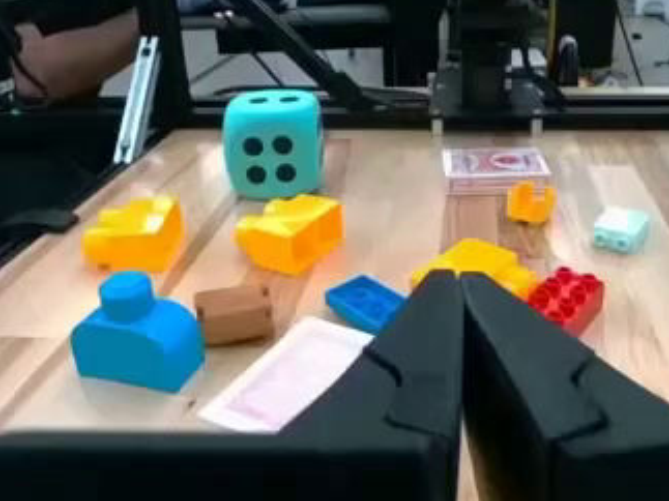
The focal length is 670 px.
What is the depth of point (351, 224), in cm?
54.2
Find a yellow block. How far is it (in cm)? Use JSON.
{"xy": [131, 241], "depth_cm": 47.1}
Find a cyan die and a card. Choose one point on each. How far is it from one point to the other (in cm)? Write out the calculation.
Cyan die: at (274, 116), depth ~ 56.7 cm
Card: at (305, 363), depth ~ 35.1 cm
Gap across the image ~ 15.9 cm
Depth gap = 56.7 - 35.1 = 21.6 cm
Straight-line distance = sqrt(gap across the image**2 + depth gap**2) = sqrt(15.9**2 + 21.6**2) = 26.8 cm
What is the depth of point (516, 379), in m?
0.07
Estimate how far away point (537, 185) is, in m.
0.58
